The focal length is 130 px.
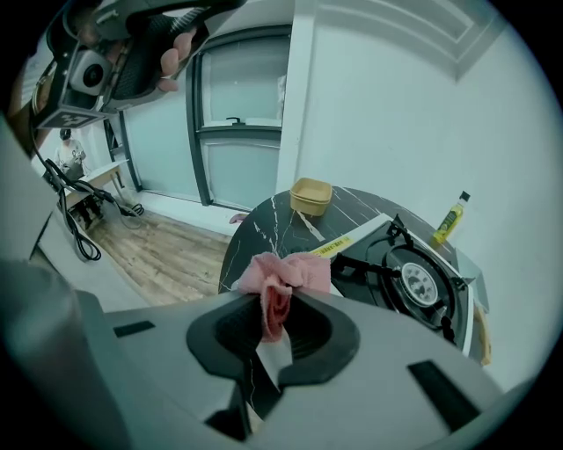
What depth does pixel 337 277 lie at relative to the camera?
13.2 cm

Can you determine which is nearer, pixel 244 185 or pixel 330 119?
pixel 330 119

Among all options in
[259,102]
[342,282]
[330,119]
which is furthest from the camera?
[259,102]

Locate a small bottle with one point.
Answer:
(451, 218)

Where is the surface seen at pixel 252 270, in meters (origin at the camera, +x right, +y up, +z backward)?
(-0.021, -0.038, -0.099)

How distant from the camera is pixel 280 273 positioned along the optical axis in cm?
9.8

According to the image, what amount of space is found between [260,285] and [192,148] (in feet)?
5.013

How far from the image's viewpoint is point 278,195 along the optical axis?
460 millimetres

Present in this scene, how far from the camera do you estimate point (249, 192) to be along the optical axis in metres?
1.362

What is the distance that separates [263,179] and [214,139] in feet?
2.085

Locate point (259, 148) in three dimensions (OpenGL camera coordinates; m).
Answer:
(-0.168, 0.639, -1.071)

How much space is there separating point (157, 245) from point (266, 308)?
5.175ft

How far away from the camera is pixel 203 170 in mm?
1298

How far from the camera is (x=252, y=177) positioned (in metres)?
1.252

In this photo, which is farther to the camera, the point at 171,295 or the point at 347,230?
the point at 171,295

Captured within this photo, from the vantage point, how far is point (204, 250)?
1109 millimetres

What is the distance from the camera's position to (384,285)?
120 millimetres

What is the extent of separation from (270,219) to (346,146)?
682 mm
